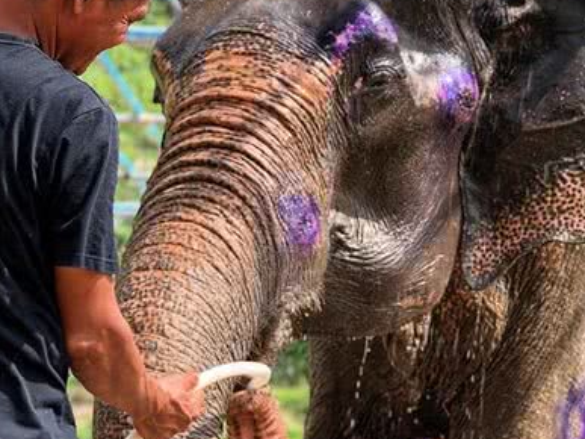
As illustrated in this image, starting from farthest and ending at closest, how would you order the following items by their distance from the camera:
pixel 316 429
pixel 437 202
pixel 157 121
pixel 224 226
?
1. pixel 157 121
2. pixel 316 429
3. pixel 437 202
4. pixel 224 226

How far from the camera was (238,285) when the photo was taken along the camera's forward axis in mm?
2897

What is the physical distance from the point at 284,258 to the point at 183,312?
41 cm

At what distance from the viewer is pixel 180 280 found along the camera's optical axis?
2760 millimetres

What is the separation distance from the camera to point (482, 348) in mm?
3891

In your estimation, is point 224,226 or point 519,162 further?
point 519,162

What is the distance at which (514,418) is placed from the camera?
3.88 metres

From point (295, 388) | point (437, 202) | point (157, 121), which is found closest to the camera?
point (437, 202)

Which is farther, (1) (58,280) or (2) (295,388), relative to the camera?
(2) (295,388)

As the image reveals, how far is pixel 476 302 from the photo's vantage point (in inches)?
152

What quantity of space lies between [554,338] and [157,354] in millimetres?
1464

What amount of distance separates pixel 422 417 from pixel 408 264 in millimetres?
798

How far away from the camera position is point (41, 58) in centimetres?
228

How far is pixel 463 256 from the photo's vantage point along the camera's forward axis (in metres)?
3.69

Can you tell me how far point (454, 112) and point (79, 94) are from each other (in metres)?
1.40

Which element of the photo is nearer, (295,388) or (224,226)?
(224,226)

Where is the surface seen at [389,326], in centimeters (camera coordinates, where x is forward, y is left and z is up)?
(350, -19, -21)

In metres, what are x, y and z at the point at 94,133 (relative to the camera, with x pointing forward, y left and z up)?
(2.23, 0.24, 0.10)

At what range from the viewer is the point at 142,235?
9.52ft

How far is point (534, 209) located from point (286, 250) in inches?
32.9

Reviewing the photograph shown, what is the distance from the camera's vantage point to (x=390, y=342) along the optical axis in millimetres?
3885

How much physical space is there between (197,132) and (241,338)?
38cm

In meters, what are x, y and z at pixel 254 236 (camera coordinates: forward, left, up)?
(2.99, 0.06, -0.03)
